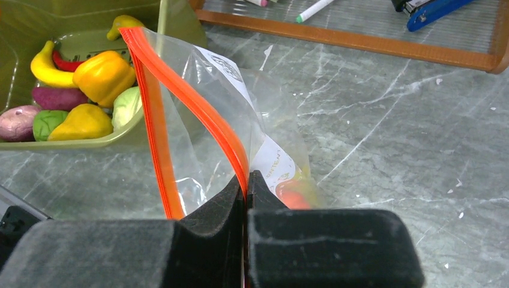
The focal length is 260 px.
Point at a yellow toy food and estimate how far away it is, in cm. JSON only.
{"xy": [105, 75], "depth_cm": 39.3}
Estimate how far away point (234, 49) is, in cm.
45.6
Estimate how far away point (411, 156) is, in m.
0.364
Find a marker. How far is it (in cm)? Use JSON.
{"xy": [304, 18], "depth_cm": 41.1}
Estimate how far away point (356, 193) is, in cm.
36.8
